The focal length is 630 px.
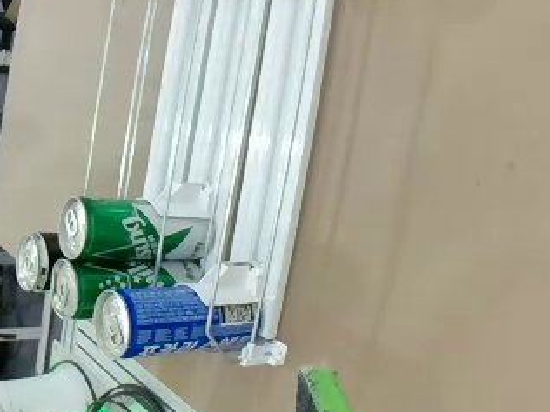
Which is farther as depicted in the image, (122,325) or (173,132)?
(173,132)

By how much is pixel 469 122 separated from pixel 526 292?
0.12 meters

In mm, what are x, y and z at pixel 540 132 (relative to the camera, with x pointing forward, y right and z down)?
(372, 167, -46)

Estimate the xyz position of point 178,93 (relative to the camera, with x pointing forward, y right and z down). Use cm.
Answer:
(63.0, -9.6, -11.5)

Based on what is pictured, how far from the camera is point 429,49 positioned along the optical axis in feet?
1.42

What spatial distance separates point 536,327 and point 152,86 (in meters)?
0.48

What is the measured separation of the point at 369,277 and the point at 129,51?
0.42 meters

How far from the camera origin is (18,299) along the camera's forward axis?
3173mm

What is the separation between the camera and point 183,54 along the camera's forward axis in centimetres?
62.6

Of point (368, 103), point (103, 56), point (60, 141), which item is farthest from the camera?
point (60, 141)

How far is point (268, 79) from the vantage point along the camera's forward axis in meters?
0.54

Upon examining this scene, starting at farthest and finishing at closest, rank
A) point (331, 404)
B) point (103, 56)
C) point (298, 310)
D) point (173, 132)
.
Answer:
point (103, 56), point (173, 132), point (298, 310), point (331, 404)

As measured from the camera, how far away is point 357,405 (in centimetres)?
46.1

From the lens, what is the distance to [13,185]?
3.146 feet

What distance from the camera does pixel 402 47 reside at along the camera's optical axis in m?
0.45

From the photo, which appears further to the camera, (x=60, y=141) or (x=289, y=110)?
(x=60, y=141)

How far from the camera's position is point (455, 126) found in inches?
16.39

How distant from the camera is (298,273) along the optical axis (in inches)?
20.13

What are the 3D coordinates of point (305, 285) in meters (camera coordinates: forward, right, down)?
(0.507, 0.025, 0.064)

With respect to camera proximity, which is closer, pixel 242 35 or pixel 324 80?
pixel 324 80

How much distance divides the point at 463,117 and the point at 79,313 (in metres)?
0.33

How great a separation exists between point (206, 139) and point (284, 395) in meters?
0.24

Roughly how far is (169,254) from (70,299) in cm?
9.8
